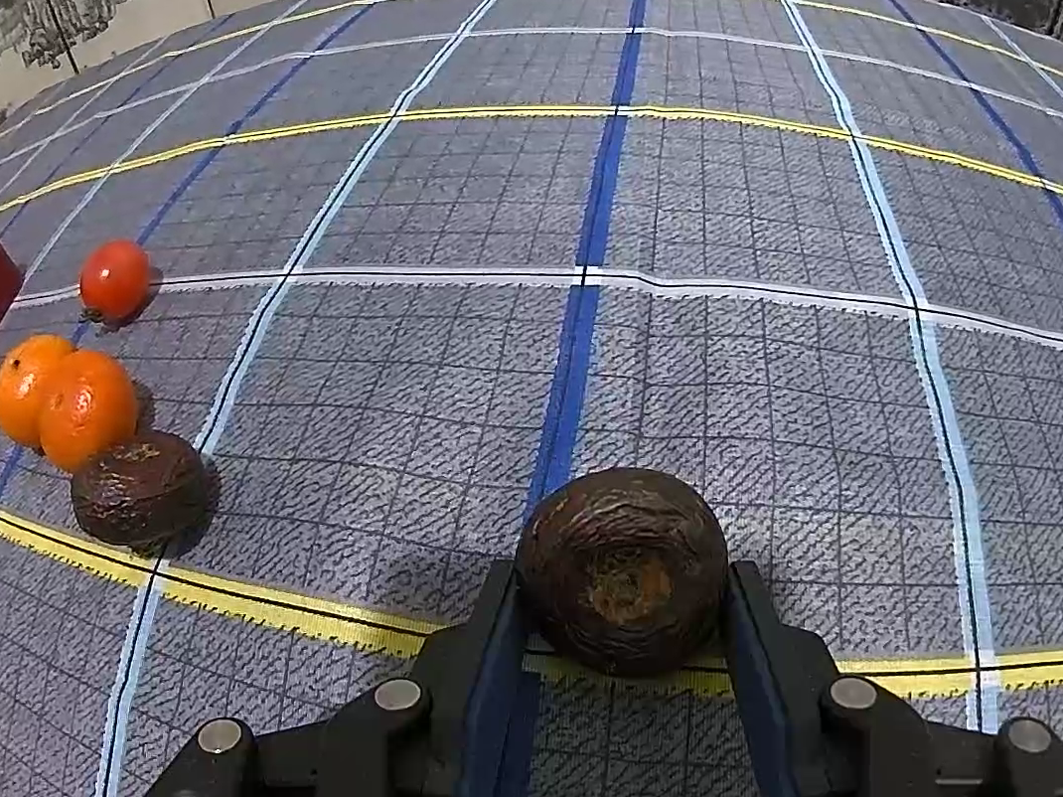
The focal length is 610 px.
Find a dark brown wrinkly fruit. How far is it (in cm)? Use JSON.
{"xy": [623, 557], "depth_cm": 10.6}
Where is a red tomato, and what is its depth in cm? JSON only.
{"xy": [115, 278], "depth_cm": 16.0}
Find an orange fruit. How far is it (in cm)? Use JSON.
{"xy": [104, 404], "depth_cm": 12.8}
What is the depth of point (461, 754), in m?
0.068
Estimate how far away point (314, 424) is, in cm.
15.0
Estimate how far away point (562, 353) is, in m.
0.162
